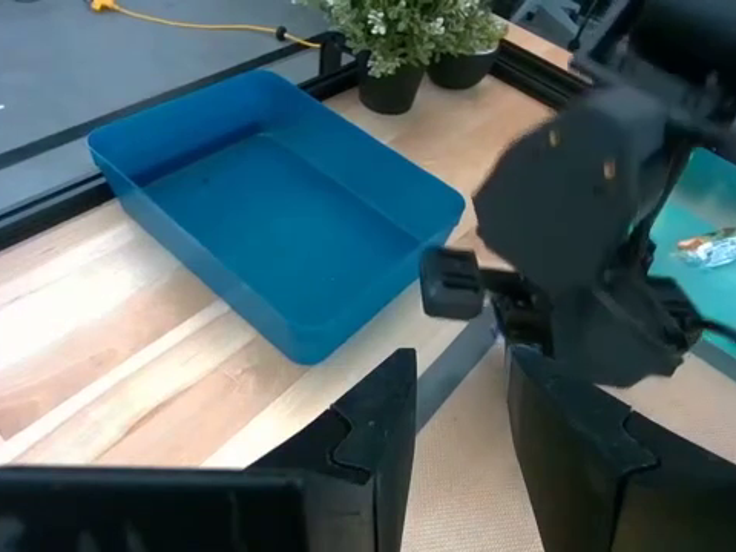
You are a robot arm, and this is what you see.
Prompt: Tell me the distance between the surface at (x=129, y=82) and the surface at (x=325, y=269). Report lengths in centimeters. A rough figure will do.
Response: Approx. 201 centimeters.

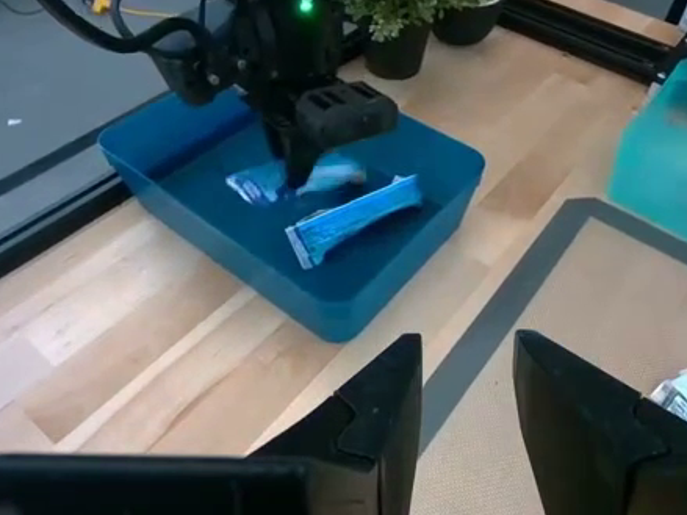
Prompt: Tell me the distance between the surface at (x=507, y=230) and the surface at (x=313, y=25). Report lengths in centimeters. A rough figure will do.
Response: Approx. 23 centimeters.

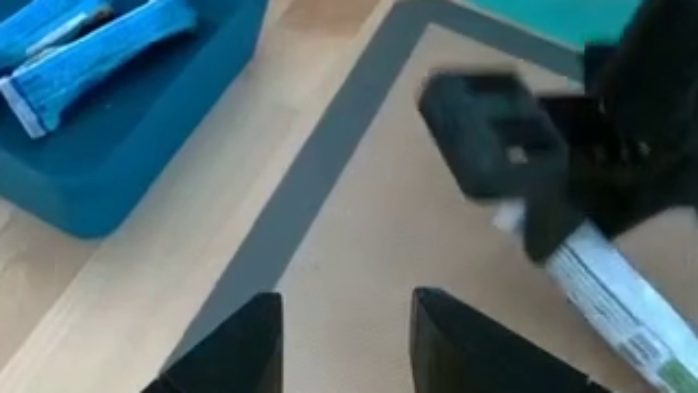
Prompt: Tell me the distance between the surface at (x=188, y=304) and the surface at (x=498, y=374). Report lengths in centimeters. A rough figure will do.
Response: Approx. 27 centimeters.

